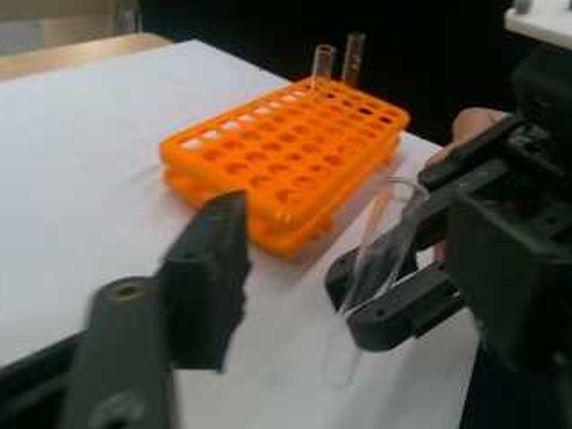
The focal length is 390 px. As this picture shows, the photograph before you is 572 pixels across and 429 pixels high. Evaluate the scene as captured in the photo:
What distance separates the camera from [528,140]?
14.9 cm

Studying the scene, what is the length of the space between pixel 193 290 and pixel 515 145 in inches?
5.51

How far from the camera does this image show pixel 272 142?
0.316 metres

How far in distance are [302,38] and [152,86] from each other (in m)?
0.813

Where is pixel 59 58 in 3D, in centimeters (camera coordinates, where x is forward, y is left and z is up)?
(51.2, 28.9, 20.1)

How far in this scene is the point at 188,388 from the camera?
0.677ft

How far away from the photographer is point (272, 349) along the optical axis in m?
0.231

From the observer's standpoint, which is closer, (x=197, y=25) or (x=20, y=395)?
(x=20, y=395)

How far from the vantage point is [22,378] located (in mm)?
66

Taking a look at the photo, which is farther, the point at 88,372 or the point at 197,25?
the point at 197,25

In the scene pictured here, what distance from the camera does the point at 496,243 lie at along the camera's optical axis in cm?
7.7

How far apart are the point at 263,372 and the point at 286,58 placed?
3.781 feet

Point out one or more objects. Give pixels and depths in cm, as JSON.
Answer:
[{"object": "orange rack", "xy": [288, 151], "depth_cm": 30.9}, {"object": "tube", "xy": [378, 260], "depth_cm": 13.0}]

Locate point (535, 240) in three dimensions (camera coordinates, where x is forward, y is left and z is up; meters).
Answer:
(0.070, -0.047, -0.005)

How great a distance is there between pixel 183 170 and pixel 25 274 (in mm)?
115

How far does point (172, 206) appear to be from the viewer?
0.311 meters

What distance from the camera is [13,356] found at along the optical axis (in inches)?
8.06

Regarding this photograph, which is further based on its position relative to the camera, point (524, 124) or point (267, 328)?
point (267, 328)
